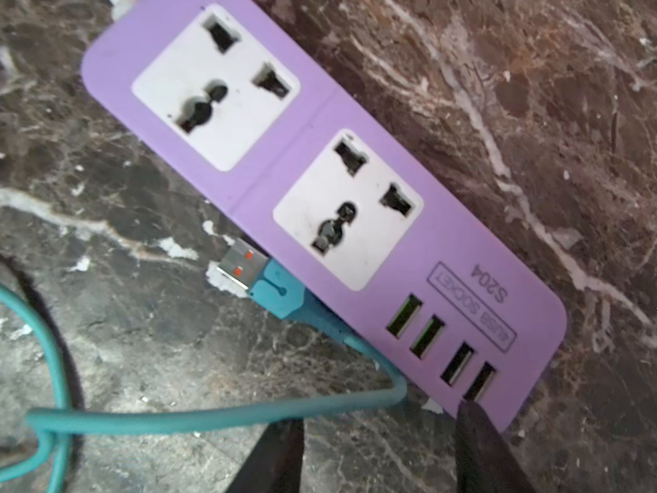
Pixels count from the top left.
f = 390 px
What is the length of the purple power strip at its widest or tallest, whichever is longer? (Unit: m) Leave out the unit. 0.158
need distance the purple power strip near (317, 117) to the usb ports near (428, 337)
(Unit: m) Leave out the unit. 0.071
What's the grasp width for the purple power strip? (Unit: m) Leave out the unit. 0.049
